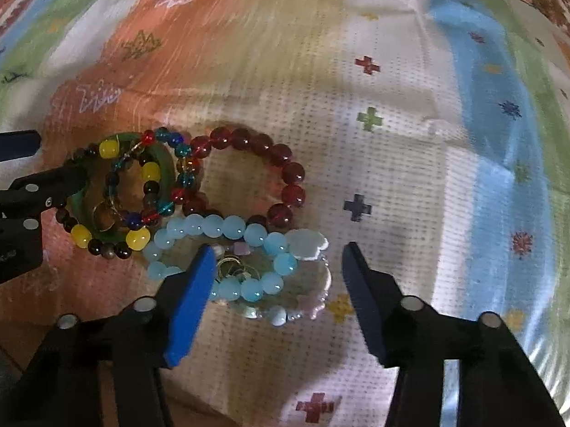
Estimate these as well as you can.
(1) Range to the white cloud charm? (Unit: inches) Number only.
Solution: 6
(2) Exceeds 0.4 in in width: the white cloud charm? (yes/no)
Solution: Yes
